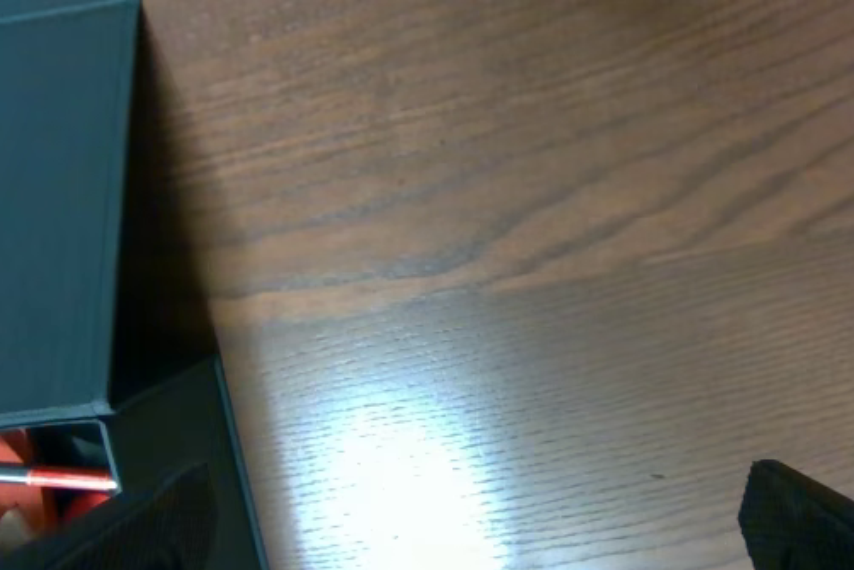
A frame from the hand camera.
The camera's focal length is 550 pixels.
The lid lies to the gripper's left.
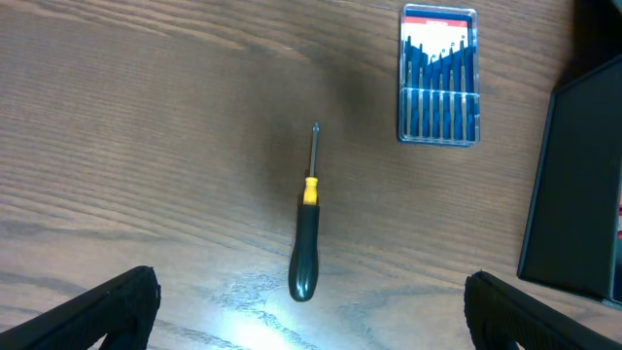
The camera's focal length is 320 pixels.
The bit case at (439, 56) lies to the gripper's right.
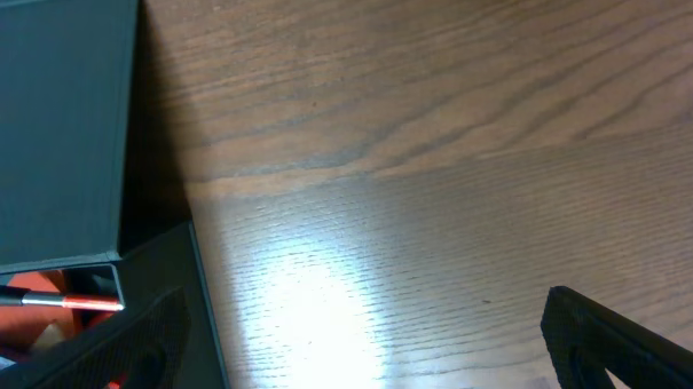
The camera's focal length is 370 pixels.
The lid lies to the gripper's left.
